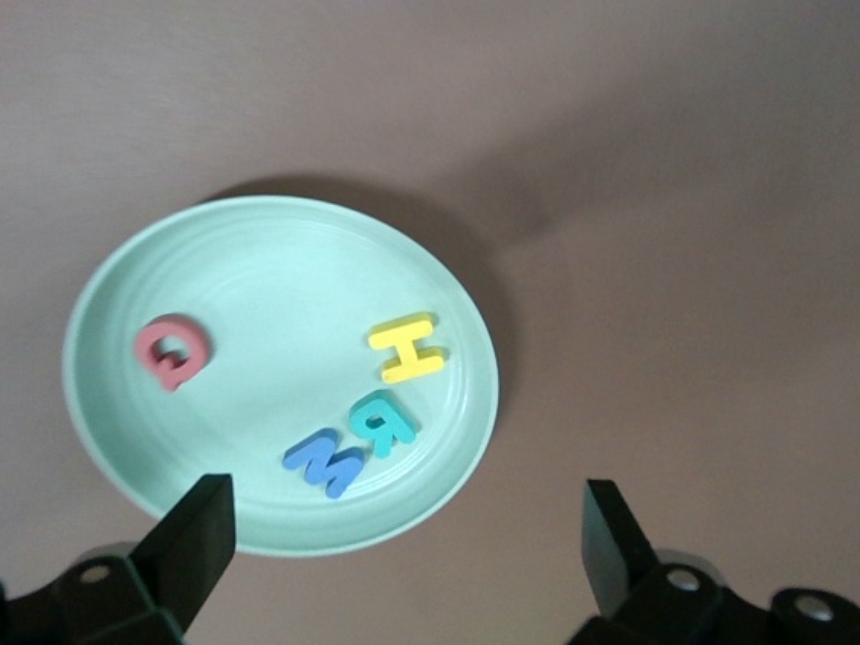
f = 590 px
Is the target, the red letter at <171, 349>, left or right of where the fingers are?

left

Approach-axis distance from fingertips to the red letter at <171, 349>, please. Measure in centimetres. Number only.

12.4

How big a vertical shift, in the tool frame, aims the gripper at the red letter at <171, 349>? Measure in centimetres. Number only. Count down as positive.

-2.0

